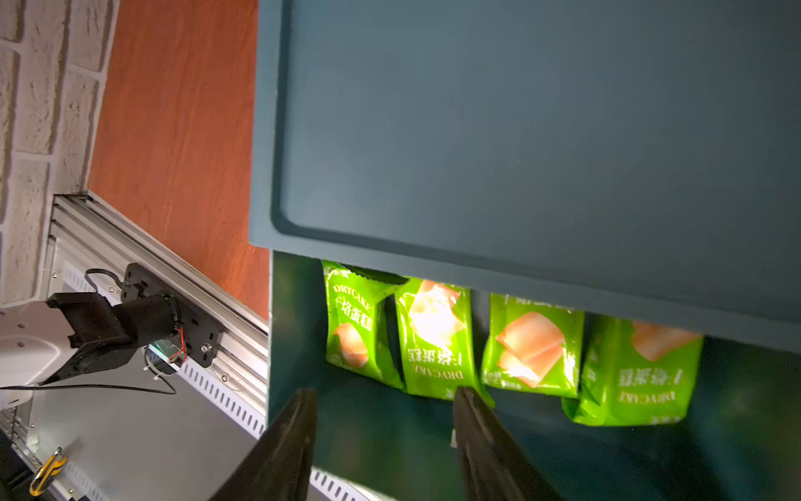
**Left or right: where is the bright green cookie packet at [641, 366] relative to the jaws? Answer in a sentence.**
From the hand's current position, the bright green cookie packet at [641, 366] is to the right.

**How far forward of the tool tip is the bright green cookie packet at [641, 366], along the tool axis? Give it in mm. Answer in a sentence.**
Counting only the direction the gripper points, the bright green cookie packet at [641, 366] is ahead of the jaw tips by 19 mm.

